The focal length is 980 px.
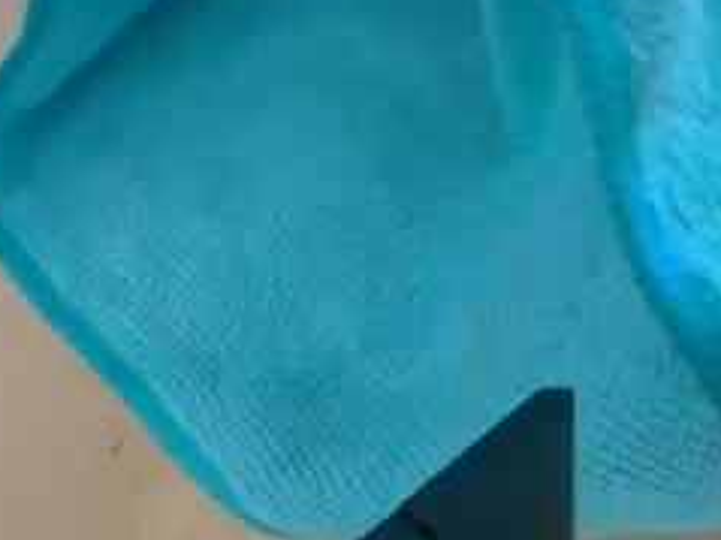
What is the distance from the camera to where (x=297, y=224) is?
202 millimetres

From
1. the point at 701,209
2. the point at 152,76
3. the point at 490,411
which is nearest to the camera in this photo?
the point at 701,209

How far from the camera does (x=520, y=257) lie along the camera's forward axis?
186 millimetres

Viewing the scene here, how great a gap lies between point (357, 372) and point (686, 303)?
0.308 feet

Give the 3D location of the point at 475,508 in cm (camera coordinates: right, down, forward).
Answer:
(0.9, 1.8, 7.5)

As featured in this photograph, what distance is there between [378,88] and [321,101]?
0.012 m

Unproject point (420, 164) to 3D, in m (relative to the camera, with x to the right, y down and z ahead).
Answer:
(0.013, -0.021, 0.198)

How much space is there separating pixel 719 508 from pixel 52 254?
0.137 meters

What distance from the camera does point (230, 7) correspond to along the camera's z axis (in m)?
0.216

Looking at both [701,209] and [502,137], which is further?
[502,137]

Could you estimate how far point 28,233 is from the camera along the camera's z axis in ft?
0.693

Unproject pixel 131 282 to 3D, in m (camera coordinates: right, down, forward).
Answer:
(-0.043, 0.002, 0.205)

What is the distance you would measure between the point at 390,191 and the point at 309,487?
0.059m

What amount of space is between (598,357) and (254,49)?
0.318 ft

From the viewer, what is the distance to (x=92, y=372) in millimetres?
203

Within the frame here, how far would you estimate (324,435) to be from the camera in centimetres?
18.9

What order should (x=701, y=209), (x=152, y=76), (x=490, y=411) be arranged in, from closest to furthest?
(x=701, y=209)
(x=490, y=411)
(x=152, y=76)

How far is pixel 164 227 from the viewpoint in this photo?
20.6 centimetres

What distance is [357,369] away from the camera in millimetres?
192

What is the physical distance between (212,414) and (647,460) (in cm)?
8.2

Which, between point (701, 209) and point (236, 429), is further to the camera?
point (236, 429)

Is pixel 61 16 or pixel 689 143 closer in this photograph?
pixel 689 143

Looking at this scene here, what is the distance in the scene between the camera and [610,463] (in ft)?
0.546
